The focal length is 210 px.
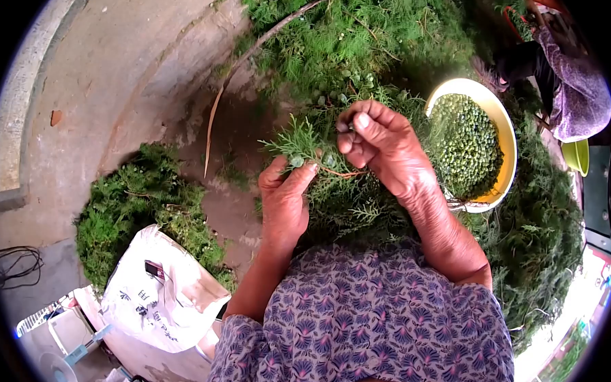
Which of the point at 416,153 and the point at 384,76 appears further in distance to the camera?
the point at 384,76

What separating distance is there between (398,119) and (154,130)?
3.343 ft

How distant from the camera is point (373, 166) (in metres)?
0.239

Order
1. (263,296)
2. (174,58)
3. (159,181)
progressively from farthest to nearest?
(159,181) → (174,58) → (263,296)

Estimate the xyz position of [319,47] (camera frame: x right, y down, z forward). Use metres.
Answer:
(0.051, -0.523, 0.634)

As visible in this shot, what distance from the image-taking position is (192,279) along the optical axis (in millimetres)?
730

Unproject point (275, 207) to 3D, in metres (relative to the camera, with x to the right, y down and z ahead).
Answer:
(-0.034, 0.018, 0.234)

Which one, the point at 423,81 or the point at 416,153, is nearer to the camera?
the point at 416,153

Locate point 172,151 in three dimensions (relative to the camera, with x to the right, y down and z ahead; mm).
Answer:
(-623, -187, 827)

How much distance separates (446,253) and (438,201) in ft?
0.265

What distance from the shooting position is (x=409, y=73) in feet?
2.134

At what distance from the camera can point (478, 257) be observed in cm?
20.8

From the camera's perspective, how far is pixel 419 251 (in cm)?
28.9

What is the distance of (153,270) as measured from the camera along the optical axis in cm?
67.8

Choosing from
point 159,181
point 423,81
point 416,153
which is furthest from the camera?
point 159,181

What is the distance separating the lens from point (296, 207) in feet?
0.783

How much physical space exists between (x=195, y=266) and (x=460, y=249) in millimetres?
899

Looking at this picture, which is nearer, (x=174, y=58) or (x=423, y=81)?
(x=174, y=58)

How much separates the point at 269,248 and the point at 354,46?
723 millimetres

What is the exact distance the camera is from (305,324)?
198mm

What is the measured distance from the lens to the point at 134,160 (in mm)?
690

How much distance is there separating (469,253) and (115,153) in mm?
1191

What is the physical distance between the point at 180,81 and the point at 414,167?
95.5cm
